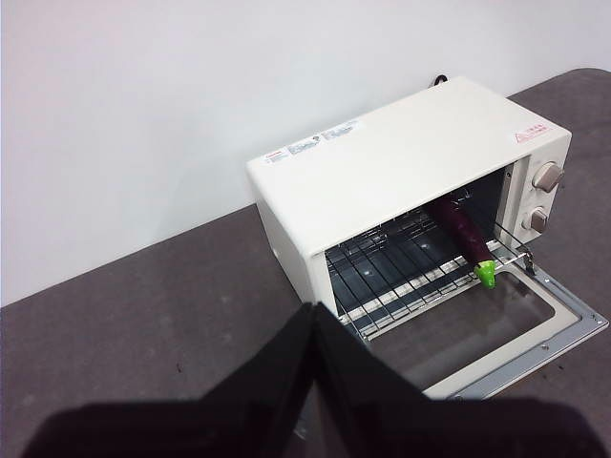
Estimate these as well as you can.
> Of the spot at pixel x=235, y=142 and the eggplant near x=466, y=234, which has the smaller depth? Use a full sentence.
Comparing how far the spot at pixel x=235, y=142 and the eggplant near x=466, y=234 are from the camera, the nearer is the eggplant near x=466, y=234.
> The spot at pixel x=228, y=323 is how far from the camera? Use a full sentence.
Measured from the camera, the spot at pixel x=228, y=323 is 663 mm away.
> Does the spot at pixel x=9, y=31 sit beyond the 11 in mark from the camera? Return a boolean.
True
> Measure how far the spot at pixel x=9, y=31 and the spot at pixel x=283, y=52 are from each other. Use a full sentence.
The real-world distance between the spot at pixel x=9, y=31 and the spot at pixel x=283, y=52 is approximately 379 mm.
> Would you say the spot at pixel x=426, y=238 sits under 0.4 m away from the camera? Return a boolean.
False
